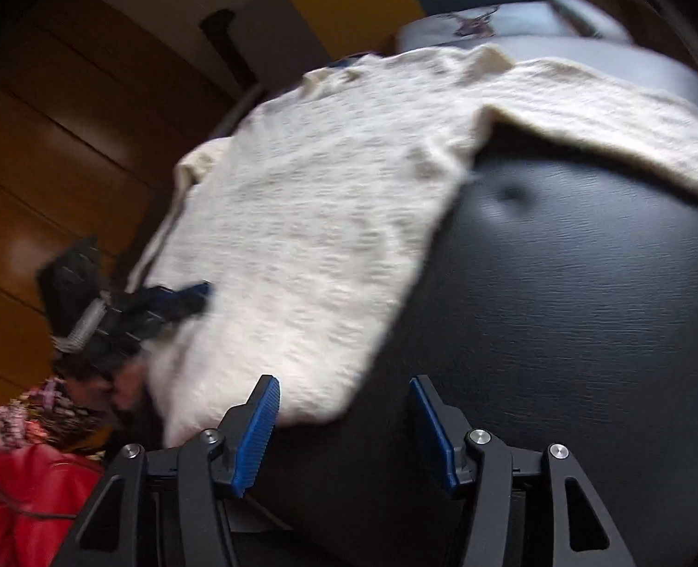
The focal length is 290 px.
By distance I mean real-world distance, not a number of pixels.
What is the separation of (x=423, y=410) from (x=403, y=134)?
0.616 feet

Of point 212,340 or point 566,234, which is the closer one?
point 566,234

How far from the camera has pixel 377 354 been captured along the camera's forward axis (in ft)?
0.44

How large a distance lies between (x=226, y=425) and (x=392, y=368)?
0.261 feet

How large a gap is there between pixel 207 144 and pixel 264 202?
34.8 centimetres

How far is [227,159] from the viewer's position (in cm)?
39.7

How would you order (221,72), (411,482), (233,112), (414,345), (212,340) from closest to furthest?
1. (411,482)
2. (414,345)
3. (212,340)
4. (233,112)
5. (221,72)

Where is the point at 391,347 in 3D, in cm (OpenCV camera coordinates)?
(2.0, 3.0, 13.4)

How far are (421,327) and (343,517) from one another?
0.335 ft

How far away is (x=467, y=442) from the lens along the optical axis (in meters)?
0.07

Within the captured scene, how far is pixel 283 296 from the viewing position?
6.88 inches

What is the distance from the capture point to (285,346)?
0.15 meters

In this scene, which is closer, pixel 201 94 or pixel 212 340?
pixel 212 340

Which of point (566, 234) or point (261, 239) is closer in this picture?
point (566, 234)

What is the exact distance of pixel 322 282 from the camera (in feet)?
0.54

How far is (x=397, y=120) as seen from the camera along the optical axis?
20.7cm

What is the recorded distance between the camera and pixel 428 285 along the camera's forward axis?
0.460 feet

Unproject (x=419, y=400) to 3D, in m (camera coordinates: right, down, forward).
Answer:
(0.026, 0.042, 0.094)

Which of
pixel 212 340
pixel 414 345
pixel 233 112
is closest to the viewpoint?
pixel 414 345

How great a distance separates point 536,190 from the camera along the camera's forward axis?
12.9 cm

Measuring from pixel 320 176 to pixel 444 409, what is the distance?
192 millimetres

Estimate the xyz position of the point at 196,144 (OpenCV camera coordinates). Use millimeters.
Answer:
(-843, -794, 1301)

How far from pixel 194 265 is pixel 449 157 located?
0.26 metres
